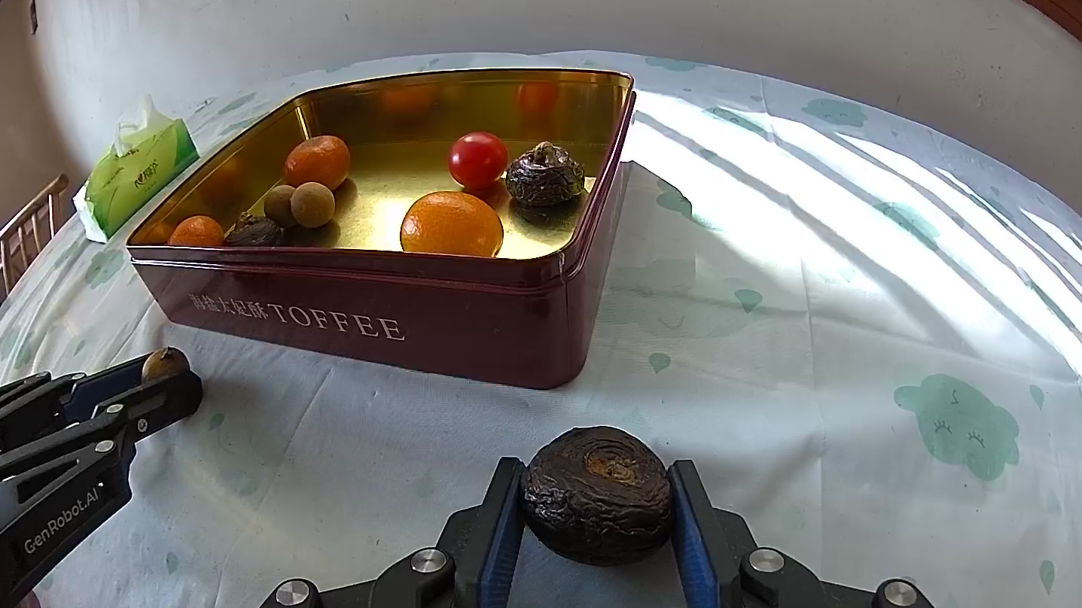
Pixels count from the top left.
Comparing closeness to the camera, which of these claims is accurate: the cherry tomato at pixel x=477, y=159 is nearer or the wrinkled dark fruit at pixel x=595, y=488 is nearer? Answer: the wrinkled dark fruit is nearer
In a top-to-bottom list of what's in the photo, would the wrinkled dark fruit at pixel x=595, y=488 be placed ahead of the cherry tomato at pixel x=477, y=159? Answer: no
